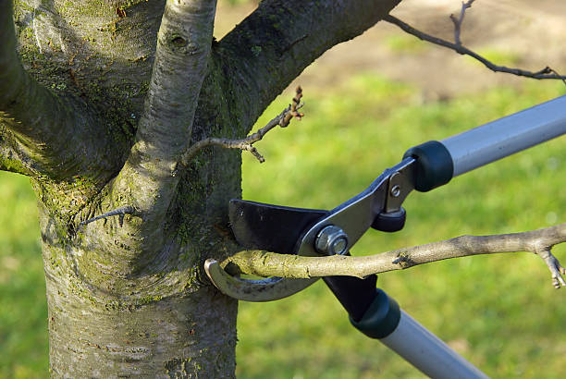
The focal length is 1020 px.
Not the length, the width: how wide is the black rubber grip near column 379, row 317 (mm)? Answer in JSON.
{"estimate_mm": 41}
camera to the black rubber grip near column 379, row 317 distance pls
Give it in mm. Answer in JSON.
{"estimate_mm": 926}
